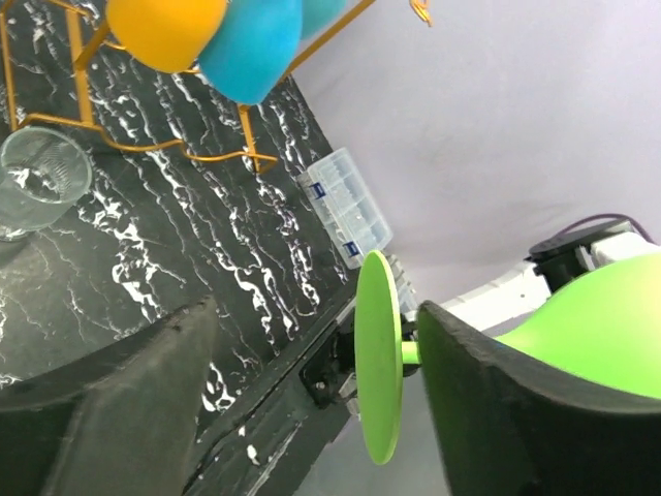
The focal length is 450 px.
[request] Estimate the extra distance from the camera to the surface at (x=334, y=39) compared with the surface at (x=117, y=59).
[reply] Approximately 23.5 centimeters.
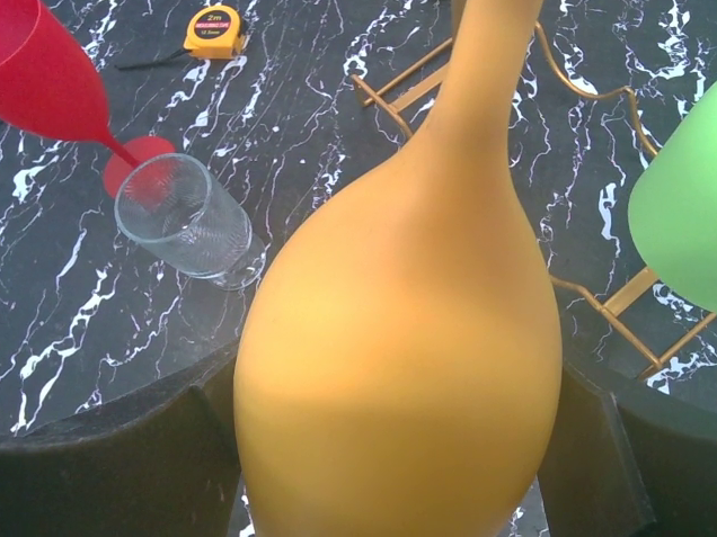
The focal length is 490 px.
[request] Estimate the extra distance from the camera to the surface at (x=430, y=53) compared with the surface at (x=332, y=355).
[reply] Approximately 39.7 centimeters.
